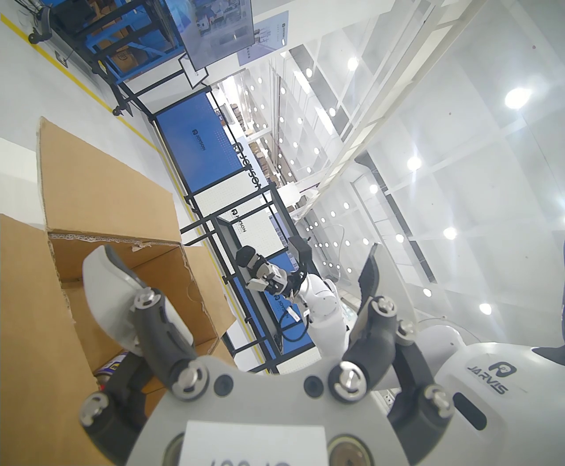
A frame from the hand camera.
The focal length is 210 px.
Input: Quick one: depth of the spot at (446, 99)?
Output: Depth: 315.5 cm.
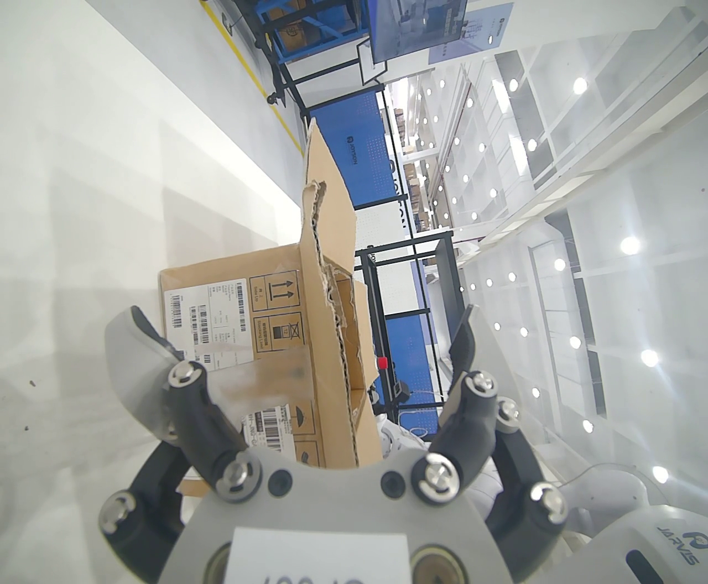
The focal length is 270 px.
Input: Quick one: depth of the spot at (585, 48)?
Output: Depth: 288.9 cm.
